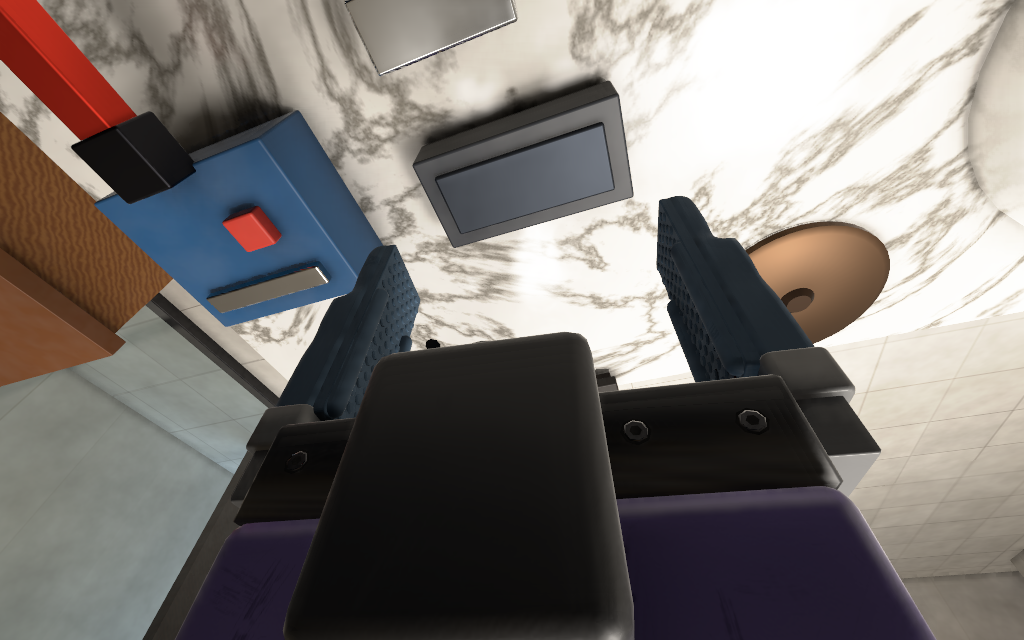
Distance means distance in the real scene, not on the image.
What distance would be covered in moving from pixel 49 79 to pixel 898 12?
0.470 m

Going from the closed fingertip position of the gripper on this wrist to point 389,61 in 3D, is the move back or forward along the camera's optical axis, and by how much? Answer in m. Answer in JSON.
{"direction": "forward", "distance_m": 0.062}

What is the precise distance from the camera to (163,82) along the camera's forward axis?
28.2cm

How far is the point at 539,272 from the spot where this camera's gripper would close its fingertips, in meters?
0.225

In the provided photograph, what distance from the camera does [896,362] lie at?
1562mm

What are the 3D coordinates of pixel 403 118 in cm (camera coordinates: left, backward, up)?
(7.7, -29.3, 14.3)

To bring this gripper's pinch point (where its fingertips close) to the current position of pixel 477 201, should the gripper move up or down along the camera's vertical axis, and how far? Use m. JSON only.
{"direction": "up", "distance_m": 0.059}

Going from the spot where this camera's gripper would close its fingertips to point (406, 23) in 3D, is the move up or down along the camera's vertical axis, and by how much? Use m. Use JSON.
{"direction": "up", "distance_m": 0.124}

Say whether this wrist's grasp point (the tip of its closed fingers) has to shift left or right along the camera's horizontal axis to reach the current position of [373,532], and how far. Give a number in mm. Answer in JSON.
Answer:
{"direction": "left", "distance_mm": 20}

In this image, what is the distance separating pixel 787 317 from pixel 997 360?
2.279 m

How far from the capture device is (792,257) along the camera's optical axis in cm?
35.0

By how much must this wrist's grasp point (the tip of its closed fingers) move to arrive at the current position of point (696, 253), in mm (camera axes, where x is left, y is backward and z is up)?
(-45, 42, -6)

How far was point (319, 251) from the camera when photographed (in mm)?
299

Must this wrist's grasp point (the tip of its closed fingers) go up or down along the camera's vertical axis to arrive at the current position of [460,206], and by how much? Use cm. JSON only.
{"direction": "up", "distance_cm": 5.6}

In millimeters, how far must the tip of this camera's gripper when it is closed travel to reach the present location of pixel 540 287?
236

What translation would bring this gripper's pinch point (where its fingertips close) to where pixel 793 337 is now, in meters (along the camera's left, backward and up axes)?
(-0.053, 0.070, -0.028)

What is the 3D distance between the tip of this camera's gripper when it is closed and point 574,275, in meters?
0.231

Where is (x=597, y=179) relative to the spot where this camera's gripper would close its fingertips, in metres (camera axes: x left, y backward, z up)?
(-0.052, -0.121, 0.070)

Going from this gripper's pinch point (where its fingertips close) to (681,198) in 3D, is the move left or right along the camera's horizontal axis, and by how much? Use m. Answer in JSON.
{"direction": "right", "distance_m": 0.050}

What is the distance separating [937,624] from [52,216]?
4.995 m
